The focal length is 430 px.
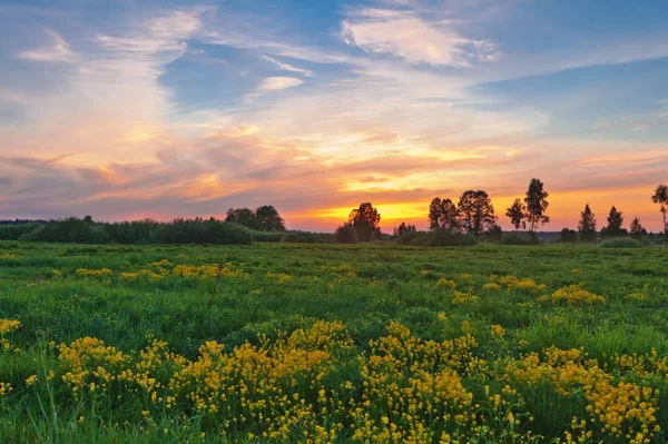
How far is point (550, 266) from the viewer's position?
2108cm

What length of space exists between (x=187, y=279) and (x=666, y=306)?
519 inches

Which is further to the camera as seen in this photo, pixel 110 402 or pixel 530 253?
pixel 530 253

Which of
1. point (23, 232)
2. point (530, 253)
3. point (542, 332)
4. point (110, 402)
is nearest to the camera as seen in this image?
point (110, 402)

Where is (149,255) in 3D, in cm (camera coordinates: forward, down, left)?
(2212, 170, 939)

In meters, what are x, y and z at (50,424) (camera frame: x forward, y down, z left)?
(4.09, 1.91, 2.67)

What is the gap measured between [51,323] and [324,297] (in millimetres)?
5814

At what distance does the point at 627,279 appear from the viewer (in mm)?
15555

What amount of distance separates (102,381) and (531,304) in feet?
31.3

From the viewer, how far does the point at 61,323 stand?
8156 millimetres

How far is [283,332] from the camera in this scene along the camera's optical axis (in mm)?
7660

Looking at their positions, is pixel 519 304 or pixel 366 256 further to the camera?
pixel 366 256

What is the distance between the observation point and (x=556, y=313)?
972 centimetres

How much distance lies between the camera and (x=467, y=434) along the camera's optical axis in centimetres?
423

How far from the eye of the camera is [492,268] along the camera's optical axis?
20.1 m

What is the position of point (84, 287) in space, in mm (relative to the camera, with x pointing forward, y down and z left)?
(11180, 1692, 6437)

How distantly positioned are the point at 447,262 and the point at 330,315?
16089 millimetres

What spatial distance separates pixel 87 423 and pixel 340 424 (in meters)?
2.40

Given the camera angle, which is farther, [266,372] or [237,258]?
[237,258]

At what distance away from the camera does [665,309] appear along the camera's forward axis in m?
10.2

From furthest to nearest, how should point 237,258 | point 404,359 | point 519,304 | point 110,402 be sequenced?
point 237,258
point 519,304
point 404,359
point 110,402

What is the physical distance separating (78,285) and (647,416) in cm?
1226

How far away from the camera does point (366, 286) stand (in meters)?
13.3
